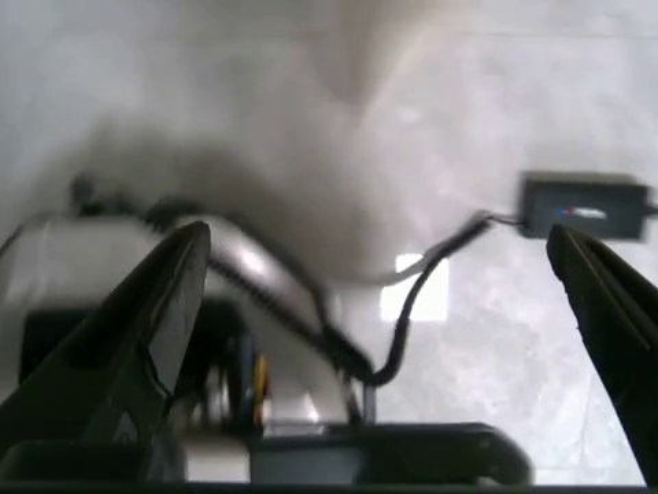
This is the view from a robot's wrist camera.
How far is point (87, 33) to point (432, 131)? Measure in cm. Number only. 56
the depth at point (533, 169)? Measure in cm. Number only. 72
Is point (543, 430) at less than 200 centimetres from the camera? Yes
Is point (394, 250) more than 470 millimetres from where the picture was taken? Yes
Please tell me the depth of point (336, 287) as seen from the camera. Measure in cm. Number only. 78
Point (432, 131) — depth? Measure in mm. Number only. 720
